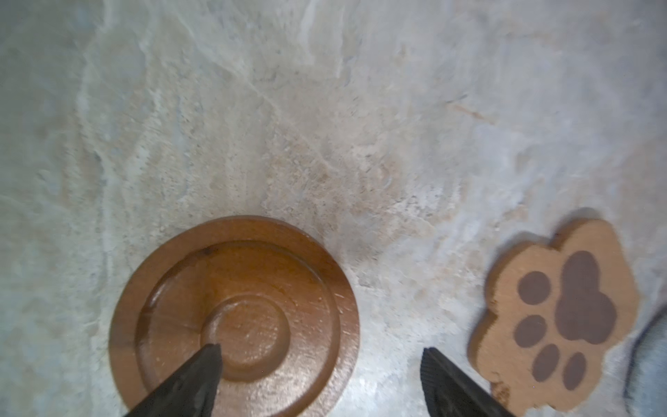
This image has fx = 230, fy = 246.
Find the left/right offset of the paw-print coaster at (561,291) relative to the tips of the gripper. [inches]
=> 5.7 inches to the right
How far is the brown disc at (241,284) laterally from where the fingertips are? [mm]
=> 37 millimetres to the left
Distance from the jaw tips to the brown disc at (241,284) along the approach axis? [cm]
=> 1.9 centimetres
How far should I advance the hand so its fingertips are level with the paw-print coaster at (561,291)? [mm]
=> 46 millimetres
